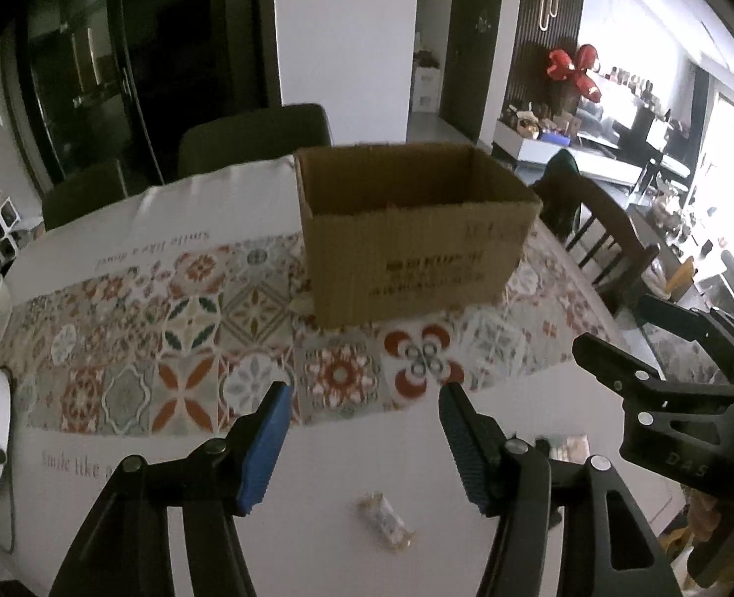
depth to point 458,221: 25.3 cm
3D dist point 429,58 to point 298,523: 404.4 cm
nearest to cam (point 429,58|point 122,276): point 122,276
